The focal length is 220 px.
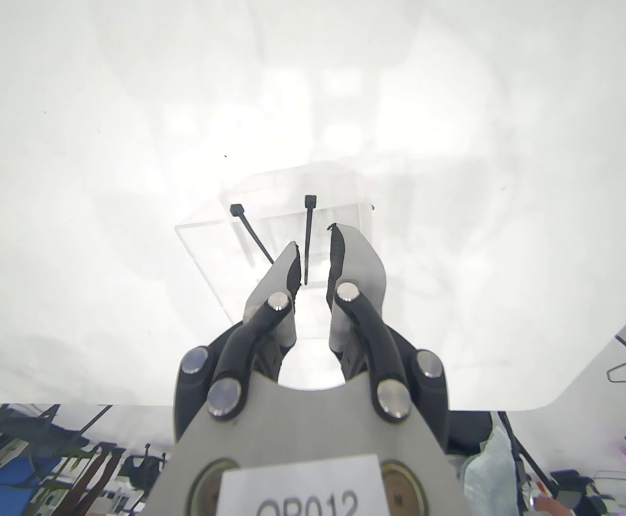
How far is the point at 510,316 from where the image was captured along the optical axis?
176 millimetres

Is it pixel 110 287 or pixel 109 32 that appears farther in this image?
pixel 110 287

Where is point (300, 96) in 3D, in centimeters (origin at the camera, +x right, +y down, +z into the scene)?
(-1.3, -7.0, 10.5)

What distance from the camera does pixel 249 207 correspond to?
0.140m

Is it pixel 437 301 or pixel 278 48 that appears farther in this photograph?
pixel 437 301

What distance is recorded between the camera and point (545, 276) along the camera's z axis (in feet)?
0.497

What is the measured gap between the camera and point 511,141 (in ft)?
0.357

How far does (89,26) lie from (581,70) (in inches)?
8.42

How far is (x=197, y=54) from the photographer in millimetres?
98

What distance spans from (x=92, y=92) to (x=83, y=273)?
15.5cm

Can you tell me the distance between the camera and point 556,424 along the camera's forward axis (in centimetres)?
175.9

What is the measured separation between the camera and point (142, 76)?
0.339ft

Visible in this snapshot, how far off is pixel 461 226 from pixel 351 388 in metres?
0.119

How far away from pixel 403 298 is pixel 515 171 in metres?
0.108

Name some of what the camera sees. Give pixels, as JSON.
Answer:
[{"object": "clear acrylic stand", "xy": [206, 245]}]

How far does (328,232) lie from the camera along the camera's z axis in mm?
147

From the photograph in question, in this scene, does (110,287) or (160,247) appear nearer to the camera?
(160,247)

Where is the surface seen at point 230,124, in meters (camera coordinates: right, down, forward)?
(-0.050, -0.062, 0.114)
